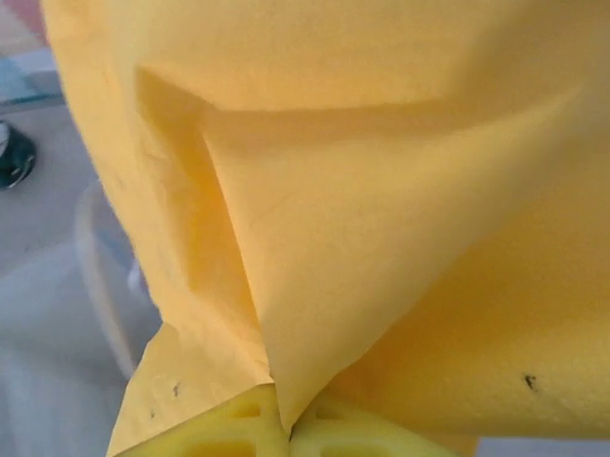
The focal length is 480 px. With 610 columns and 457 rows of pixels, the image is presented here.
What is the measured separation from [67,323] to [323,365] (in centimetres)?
30.9

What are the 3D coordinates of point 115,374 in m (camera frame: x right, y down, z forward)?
(-0.170, 0.131, 0.419)

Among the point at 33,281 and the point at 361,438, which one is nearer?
the point at 361,438

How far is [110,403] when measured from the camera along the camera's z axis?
0.39 meters

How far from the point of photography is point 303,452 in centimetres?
6.6

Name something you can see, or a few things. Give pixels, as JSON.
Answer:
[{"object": "napkin", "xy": [384, 181]}]

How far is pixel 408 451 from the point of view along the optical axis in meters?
0.07

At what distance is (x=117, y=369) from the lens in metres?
0.42

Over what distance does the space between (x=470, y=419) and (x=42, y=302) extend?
0.969 feet

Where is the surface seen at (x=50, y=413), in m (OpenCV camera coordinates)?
(-0.174, 0.127, 0.317)

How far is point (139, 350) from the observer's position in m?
0.42

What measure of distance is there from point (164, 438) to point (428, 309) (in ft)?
0.17

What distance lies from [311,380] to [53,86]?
87.9cm

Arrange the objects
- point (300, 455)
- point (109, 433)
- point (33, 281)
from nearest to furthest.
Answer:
point (300, 455)
point (33, 281)
point (109, 433)

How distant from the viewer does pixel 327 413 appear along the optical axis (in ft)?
0.26

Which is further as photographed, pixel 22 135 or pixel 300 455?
pixel 22 135

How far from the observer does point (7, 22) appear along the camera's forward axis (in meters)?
0.68

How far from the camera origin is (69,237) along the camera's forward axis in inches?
25.24
